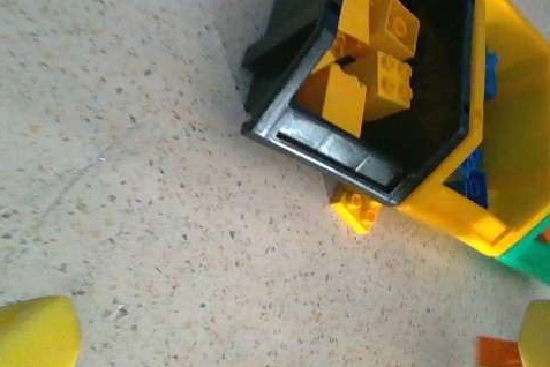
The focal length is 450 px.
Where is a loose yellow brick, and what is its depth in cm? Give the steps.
Position in the image: (359, 207)
Endpoints: (331, 198), (375, 221)
Apparent span = √((375 − 331)² + (221 − 198)²) = 50 px
True span ≈ 3.3 cm
Distance from the camera = focal length × true span / apparent span = 450 × 3.3 / 50 = 29.7 cm
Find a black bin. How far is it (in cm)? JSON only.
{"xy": [321, 143], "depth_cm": 25.0}
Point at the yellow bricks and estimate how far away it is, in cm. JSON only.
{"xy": [373, 58], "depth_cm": 29.2}
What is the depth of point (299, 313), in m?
0.26
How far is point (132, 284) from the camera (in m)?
0.21
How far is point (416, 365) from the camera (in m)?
0.32
